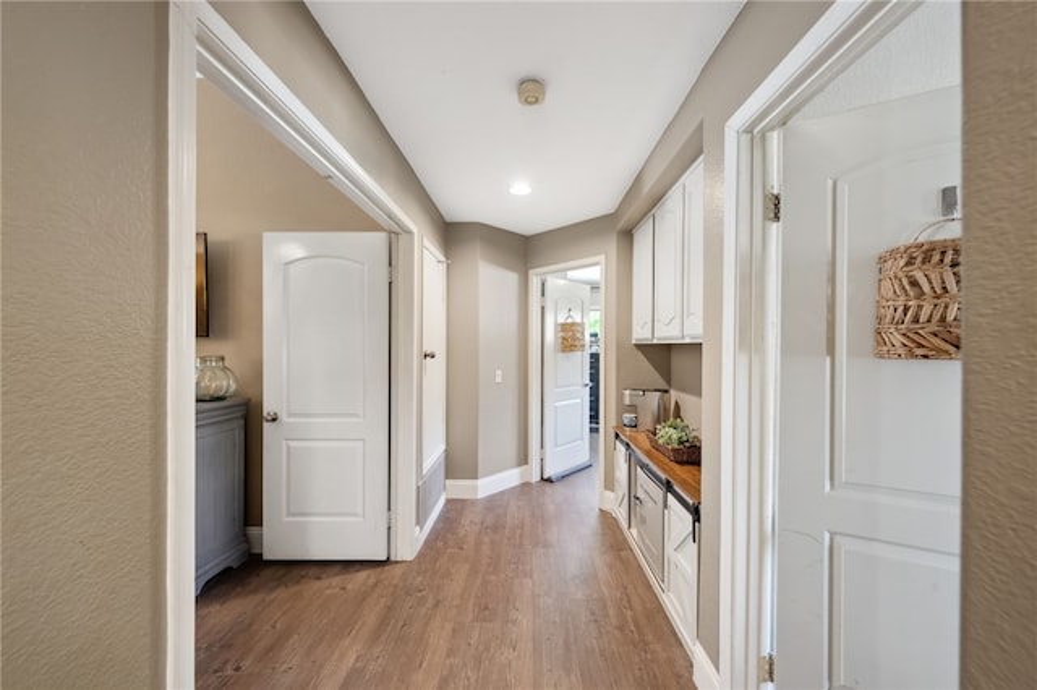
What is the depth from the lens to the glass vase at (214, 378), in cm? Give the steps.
Opposite edges: (216, 355), (216, 400)
Actual size across the line of sight ≈ 27.0 cm
Apparent size = 400 - 355 = 45 px
Focal length ≈ 420 px
Distance = focal length · actual size / apparent size = 420 · 27.0 / 45 = 252.0 cm
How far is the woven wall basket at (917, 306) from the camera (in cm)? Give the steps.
Opposite edges: (917, 240), (917, 360)
Actual size across the line of sight ≈ 30.3 cm
Apparent size = 360 - 240 = 120 px
Distance = focal length · actual size / apparent size = 420 · 30.3 / 120 = 106.0 cm
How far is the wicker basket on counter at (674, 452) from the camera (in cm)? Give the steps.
Opposite edges: (650, 445), (701, 456)
Actual size across the line of sight ≈ 26.3 cm
Apparent size = √((701 - 650)² + (456 - 445)²) = 52 px
Distance = focal length · actual size / apparent size = 420 · 26.3 / 52 = 212.4 cm
